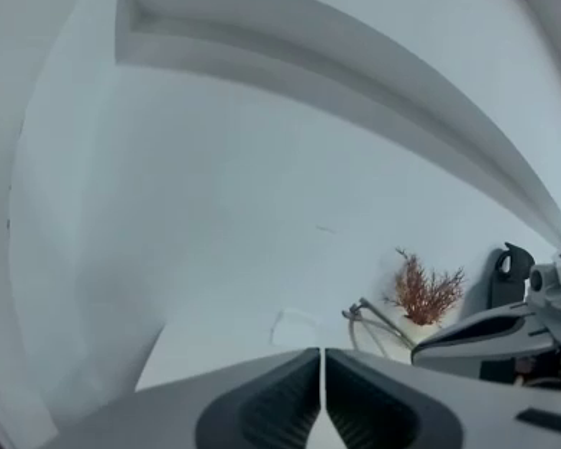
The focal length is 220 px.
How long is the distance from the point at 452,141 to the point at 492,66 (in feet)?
1.034

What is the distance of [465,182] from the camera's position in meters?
0.635

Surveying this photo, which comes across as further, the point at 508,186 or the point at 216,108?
the point at 508,186

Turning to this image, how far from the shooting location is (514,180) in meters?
0.713

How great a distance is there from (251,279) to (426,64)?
0.669 meters

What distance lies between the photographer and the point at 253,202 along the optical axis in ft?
1.621

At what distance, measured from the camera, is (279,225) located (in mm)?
510

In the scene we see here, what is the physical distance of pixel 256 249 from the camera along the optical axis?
504 mm

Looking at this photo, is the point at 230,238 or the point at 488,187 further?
the point at 488,187

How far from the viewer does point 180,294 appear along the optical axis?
476 mm

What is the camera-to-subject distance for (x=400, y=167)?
565 mm

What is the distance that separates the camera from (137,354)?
458 millimetres

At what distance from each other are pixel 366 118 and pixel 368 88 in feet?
0.311

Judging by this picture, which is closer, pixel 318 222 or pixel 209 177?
pixel 209 177

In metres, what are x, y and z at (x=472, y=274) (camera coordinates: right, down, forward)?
(0.819, 0.206, 0.692)

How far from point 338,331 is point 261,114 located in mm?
601

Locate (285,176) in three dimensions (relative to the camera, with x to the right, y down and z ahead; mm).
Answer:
(10, -112, 503)

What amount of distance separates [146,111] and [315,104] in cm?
38.7

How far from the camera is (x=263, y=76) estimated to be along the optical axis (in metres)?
0.472

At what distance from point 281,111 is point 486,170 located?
0.885m

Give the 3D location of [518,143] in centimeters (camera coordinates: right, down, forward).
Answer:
(85.5, -33.6, 49.1)
